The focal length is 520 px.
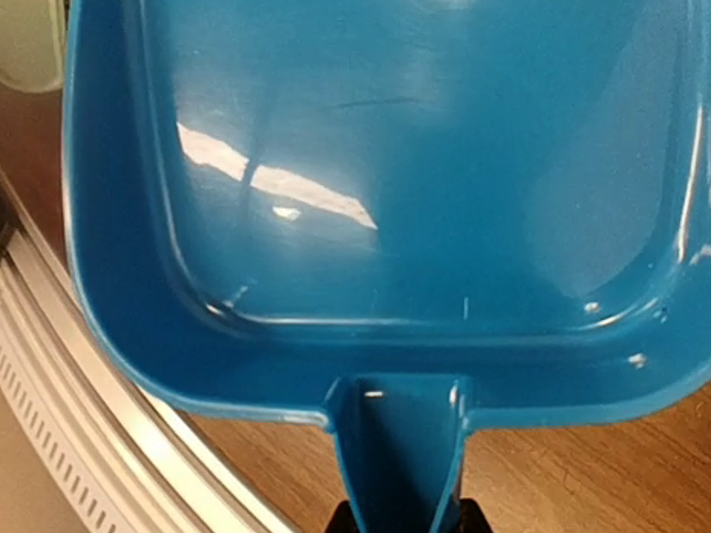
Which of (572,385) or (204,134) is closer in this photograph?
(572,385)

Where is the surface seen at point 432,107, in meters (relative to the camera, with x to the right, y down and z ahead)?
(0.013, -0.027, 0.086)

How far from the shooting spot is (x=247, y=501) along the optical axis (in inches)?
10.34

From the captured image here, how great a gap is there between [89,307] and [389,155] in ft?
0.191

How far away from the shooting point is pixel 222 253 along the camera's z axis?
97 millimetres

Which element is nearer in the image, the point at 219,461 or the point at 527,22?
the point at 527,22

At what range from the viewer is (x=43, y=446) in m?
0.331

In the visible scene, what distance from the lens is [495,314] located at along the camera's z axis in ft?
0.290

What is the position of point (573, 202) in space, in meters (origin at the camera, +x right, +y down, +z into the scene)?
(0.038, -0.011, 0.084)

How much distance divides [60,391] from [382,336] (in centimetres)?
33.5

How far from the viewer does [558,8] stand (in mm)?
78

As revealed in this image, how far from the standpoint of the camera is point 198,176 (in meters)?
0.096

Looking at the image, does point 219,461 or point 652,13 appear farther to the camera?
point 219,461

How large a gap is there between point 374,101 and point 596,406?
0.202 feet

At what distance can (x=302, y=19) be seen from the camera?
8.7 centimetres

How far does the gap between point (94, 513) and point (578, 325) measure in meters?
0.348

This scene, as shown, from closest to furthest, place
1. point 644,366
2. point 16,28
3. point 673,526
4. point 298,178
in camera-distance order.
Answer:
point 644,366, point 298,178, point 673,526, point 16,28

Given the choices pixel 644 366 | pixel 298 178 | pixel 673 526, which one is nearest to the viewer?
pixel 644 366

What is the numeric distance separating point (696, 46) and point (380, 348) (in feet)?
0.261

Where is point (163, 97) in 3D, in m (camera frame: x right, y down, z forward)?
(-0.038, -0.033, 0.094)

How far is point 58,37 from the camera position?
0.248 metres

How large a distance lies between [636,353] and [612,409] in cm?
1.9

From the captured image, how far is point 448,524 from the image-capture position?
0.073 meters
